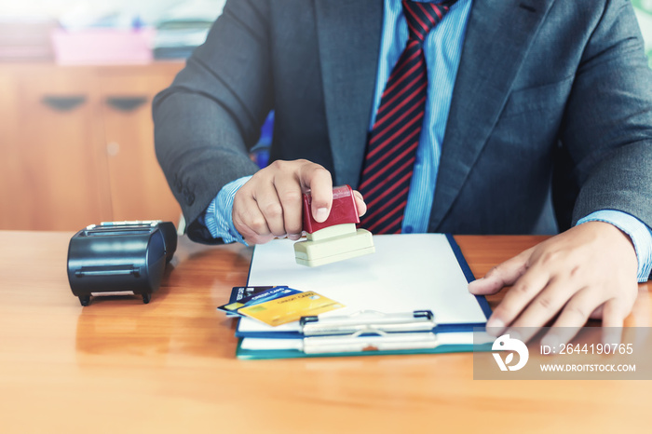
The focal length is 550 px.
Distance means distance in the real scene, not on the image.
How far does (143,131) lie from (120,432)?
2.03m

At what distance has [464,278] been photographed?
617 mm

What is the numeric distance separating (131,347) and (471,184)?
69 centimetres

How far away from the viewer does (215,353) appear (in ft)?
1.60

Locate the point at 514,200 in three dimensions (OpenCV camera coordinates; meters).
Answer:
(0.36, -0.03, 1.05)

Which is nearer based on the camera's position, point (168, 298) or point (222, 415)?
point (222, 415)

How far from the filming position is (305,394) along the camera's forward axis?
0.42 m

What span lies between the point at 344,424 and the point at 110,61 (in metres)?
2.22

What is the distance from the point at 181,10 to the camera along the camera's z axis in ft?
7.38

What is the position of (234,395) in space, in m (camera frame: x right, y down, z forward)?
(-0.07, 0.14, 0.42)

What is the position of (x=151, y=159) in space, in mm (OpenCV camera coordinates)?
(-727, -238, 2275)

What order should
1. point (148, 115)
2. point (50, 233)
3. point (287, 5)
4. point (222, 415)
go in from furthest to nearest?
1. point (148, 115)
2. point (287, 5)
3. point (50, 233)
4. point (222, 415)

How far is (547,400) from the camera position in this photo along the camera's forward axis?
411mm

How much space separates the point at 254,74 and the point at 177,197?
0.36 m

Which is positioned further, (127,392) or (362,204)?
(362,204)

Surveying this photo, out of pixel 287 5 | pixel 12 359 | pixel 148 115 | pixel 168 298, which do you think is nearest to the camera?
pixel 12 359

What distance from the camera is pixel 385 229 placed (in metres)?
1.03

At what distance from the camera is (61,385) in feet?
1.46

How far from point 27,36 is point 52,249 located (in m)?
1.84

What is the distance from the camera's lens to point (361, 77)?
100 cm

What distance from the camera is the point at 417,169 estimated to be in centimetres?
103

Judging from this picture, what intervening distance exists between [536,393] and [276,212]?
1.06 feet
